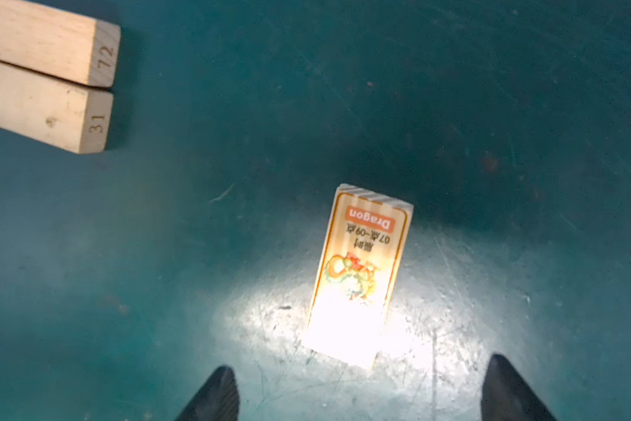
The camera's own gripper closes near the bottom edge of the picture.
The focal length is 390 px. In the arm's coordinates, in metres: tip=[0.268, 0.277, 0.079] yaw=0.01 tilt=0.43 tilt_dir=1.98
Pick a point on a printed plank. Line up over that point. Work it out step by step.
Printed plank: at (361, 263)
Spot straight below the gripper: (365, 293)
Gap right in the picture: about -0.002 m
Gap up in the picture: about 0.011 m
Picture right, in the arm's axes = (cos(yaw), sin(yaw)) = (cos(0.01), sin(0.01)) = (1.000, 0.010)
Picture up, in the arm's axes = (-sin(yaw), cos(yaw)) = (-0.010, 1.000)
Move = gap right * picture right + gap up * picture up = -0.002 * (1.000, 0.010) + 0.011 * (-0.010, 1.000) = (-0.002, 0.011) m
New position = tip + move = (0.268, 0.277) + (-0.002, 0.011) = (0.266, 0.288) m
Length of the move = sqrt((-0.002)^2 + 0.011^2) = 0.011 m
Lined up to begin with (within 0.02 m)? 0.011 < 0.02, so yes
